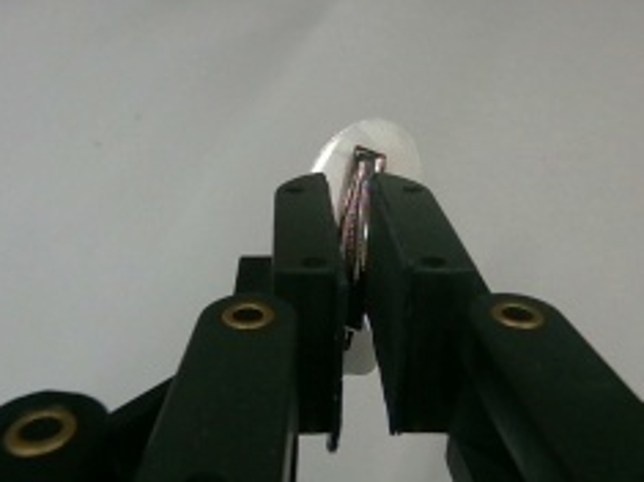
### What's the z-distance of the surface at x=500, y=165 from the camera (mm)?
220 mm

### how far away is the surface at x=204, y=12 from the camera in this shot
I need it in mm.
275 mm

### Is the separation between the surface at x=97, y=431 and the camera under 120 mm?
Yes

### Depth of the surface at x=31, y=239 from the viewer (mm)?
207 mm

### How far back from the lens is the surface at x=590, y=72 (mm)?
246 mm

